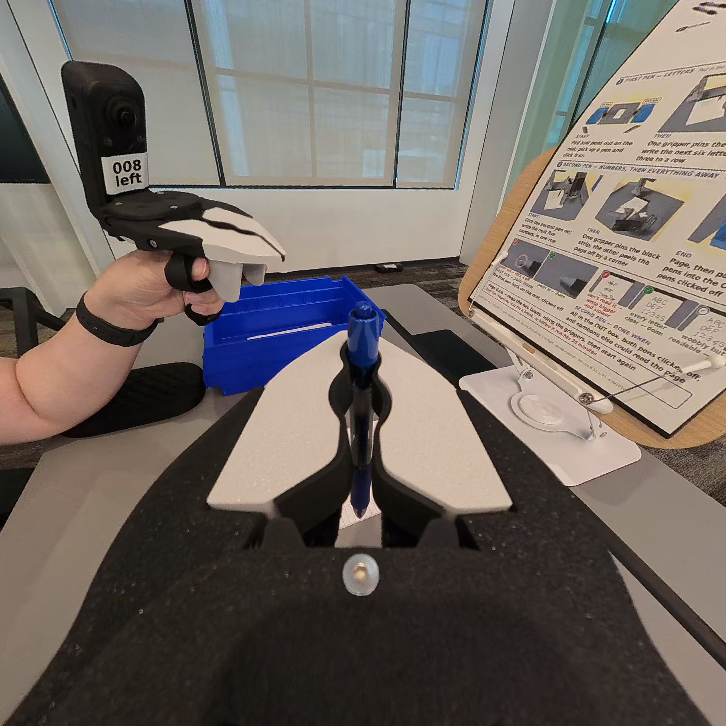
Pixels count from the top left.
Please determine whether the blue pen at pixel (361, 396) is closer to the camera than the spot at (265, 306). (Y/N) Y
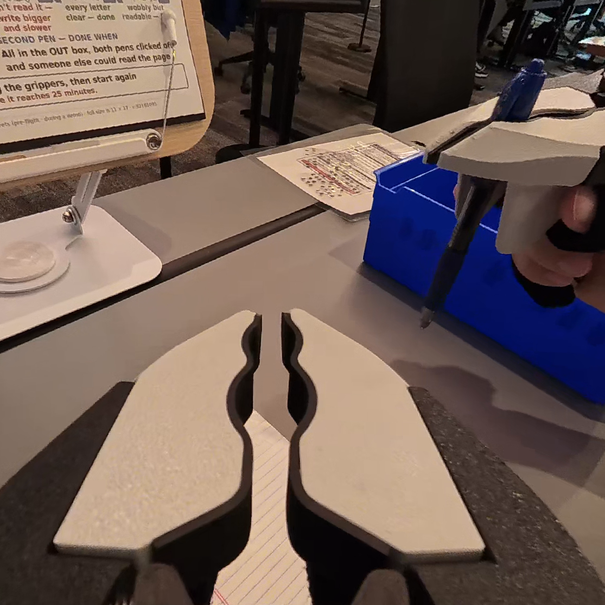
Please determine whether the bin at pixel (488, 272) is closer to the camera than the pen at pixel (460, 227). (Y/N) N
